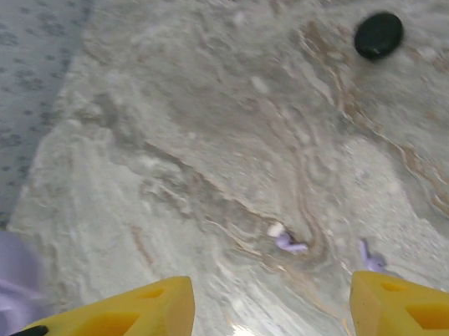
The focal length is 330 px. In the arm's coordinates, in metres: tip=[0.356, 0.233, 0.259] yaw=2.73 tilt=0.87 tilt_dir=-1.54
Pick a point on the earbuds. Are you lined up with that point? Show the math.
Earbuds: at (289, 241)
Spot straight below the gripper: (391, 275)
Gap right in the image ≈ -0.096 m
Gap up in the image ≈ 0.035 m
Image right, in the arm's axes = (cos(yaw), sin(yaw)) = (cos(2.73), sin(2.73)) = (-0.916, 0.400)
Image up, in the arm's axes = (-sin(yaw), cos(yaw)) = (-0.400, -0.916)
Move = gap right × image right + gap up × image up = -0.096 × (-0.916, 0.400) + 0.035 × (-0.400, -0.916) = (0.074, -0.070) m
Target = tip + move = (0.356, 0.233) + (0.074, -0.070) = (0.430, 0.163) m
Length of the move = √(0.074² + (-0.070)²) = 0.102 m
Lined up (within 0.02 m)? 0.102 ≥ 0.02, so no
